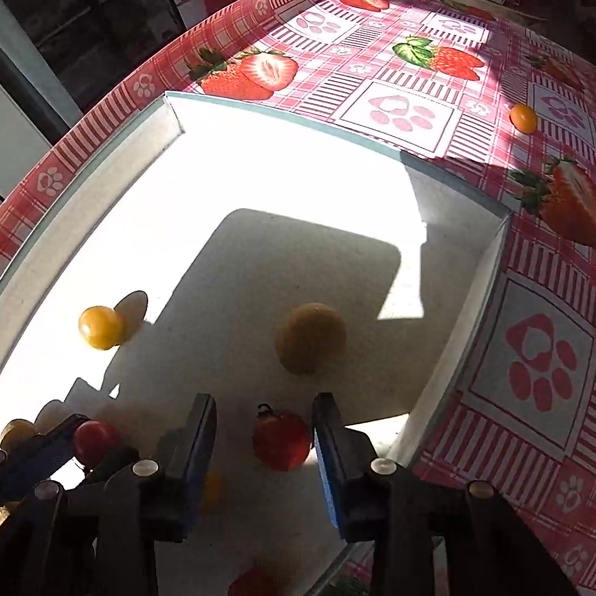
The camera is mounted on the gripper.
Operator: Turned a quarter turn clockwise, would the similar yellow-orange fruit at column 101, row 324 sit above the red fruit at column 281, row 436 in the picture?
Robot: Yes
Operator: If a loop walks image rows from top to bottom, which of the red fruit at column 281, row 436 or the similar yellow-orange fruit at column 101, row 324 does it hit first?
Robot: The similar yellow-orange fruit
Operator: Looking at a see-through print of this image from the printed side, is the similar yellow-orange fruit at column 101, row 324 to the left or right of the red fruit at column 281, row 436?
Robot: Left
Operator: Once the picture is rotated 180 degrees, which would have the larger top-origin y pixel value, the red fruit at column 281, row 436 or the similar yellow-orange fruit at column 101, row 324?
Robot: The similar yellow-orange fruit
